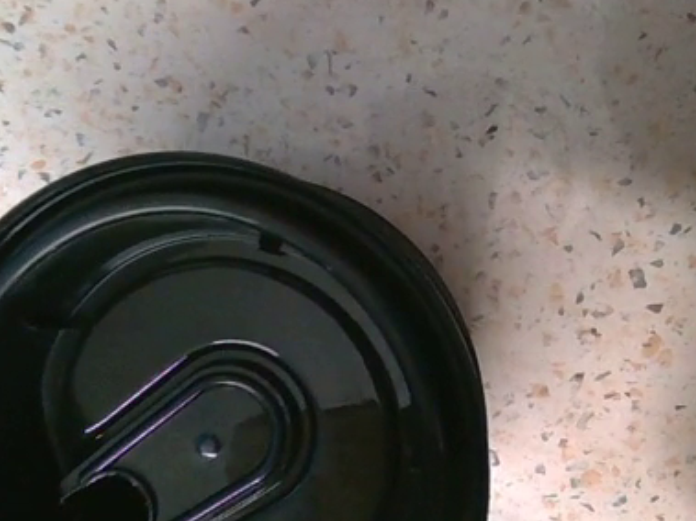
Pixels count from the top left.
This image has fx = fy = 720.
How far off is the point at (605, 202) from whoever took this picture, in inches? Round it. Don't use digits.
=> Six inches.
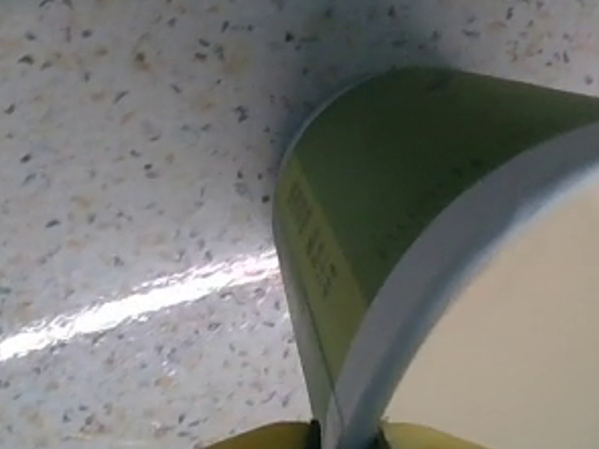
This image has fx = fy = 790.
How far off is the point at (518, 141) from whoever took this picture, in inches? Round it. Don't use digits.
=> Four inches.
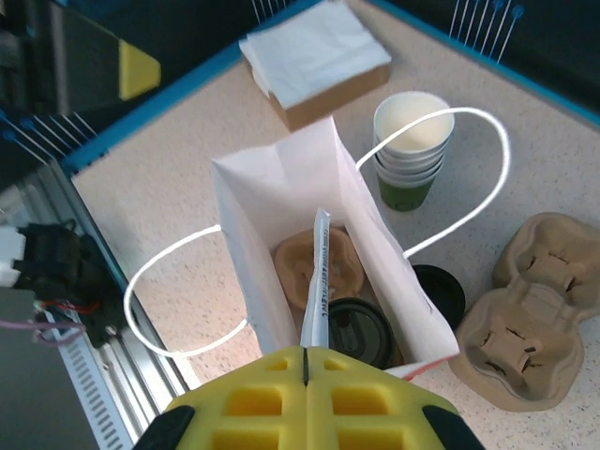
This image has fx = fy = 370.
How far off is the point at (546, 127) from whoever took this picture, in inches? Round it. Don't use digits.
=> Twenty-three inches.
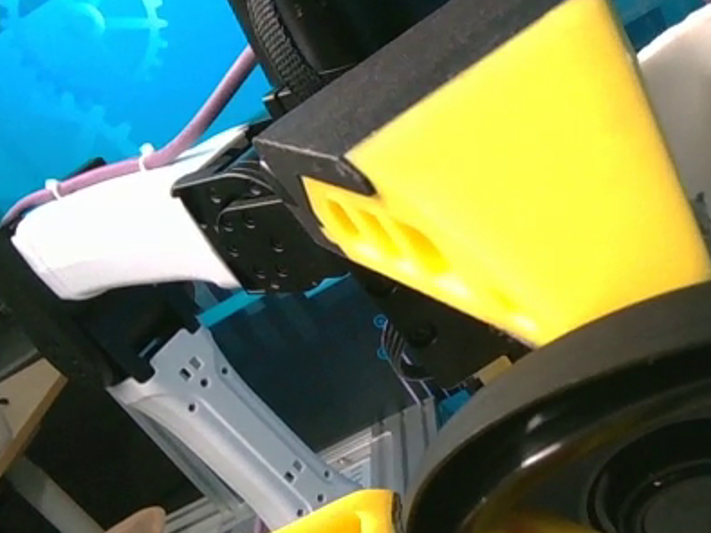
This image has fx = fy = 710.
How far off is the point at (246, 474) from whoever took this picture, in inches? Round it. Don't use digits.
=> Twenty inches.
